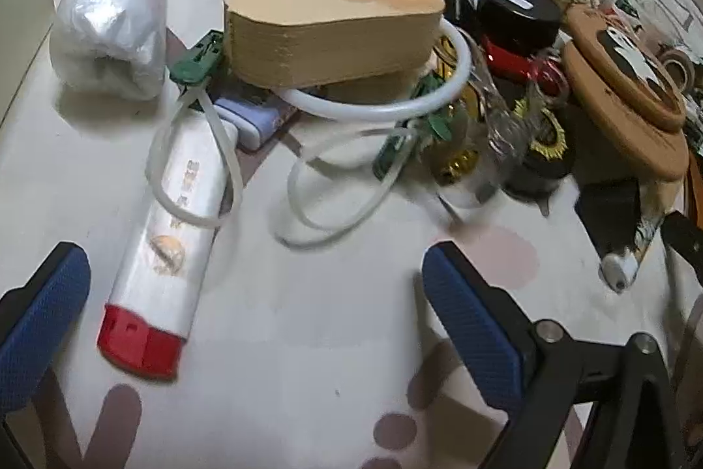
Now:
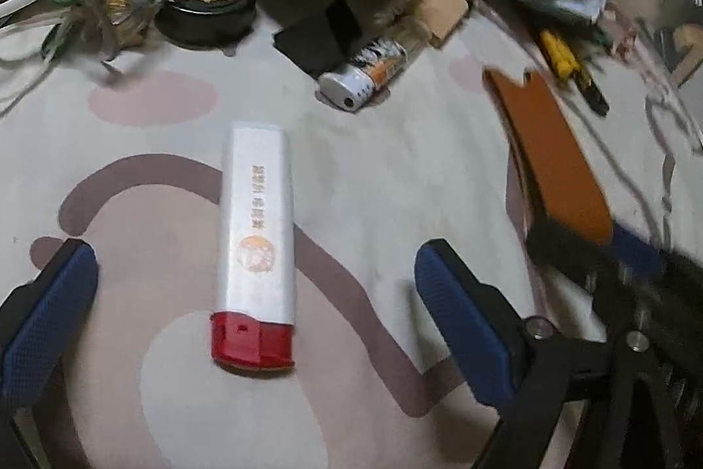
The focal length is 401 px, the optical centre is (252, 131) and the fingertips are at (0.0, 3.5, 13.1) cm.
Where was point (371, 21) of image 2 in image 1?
[637, 195]
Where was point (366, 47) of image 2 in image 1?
[633, 226]
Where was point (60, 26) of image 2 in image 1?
[400, 140]
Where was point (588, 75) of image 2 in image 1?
out of view
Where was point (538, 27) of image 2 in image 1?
out of view
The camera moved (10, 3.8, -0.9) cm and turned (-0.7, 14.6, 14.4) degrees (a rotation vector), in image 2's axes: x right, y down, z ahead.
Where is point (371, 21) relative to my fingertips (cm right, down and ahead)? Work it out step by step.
Match in image 1: (637, 195)
Lens distortion: too large to triangulate
Depth ≈ 18.5 cm
Right of the camera ≈ 5.8 cm
Down from the camera ≈ -5.4 cm
Offset = (right, down, depth) - fingertips = (5.8, -5.4, 18.5) - (0.0, 3.5, 13.1) = (5.8, -8.9, 5.4) cm
Would closing now pinch that exact spot? no
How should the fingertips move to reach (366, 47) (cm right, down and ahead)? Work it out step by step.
Match in image 1: (633, 226)
Lens distortion: too large to triangulate
Depth ≈ 17.4 cm
Right of the camera ≈ 5.2 cm
Down from the camera ≈ -3.8 cm
Offset = (right, down, depth) - fingertips = (5.2, -3.8, 17.4) - (0.0, 3.5, 13.1) = (5.2, -7.3, 4.3) cm
Would closing now pinch that exact spot? no
